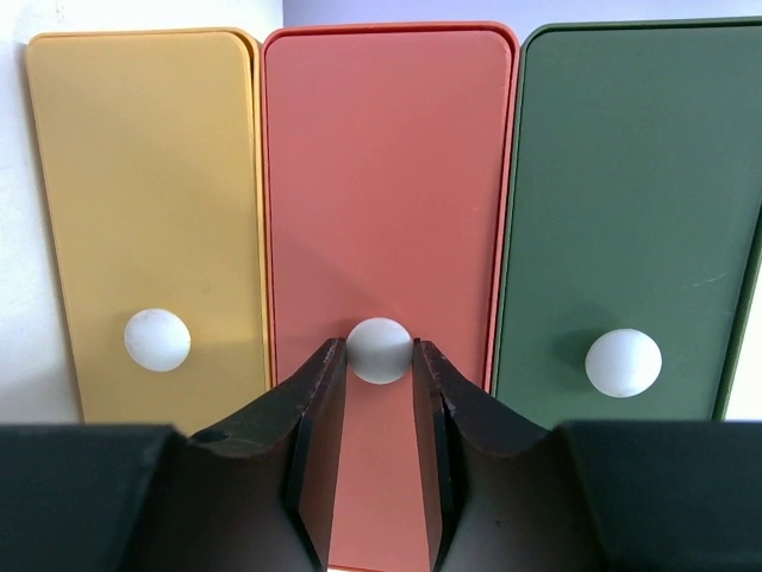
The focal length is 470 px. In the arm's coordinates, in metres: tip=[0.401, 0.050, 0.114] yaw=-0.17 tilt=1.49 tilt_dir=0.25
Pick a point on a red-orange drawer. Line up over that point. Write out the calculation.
Red-orange drawer: at (387, 179)
Going straight down, the gripper lands at: (377, 349)
Error right in the image ≈ 0.008 m
Error up in the image ≈ 0.052 m
Image right, in the arm's axes = (cos(yaw), sin(yaw)) = (cos(-0.17), sin(-0.17)) = (0.986, -0.169)
Image up, in the arm's axes = (-sin(yaw), cos(yaw)) = (0.169, 0.986)
Move = error right × image right + error up × image up = 0.008 × (0.986, -0.169) + 0.052 × (0.169, 0.986) = (0.017, 0.050) m
Goal = tip + move = (0.401, 0.050) + (0.017, 0.050) = (0.418, 0.100) m
Distance to move = √(0.017² + 0.050²) = 0.053 m
Lined up before moving (within 0.02 m)? 0.053 ≥ 0.02, so no
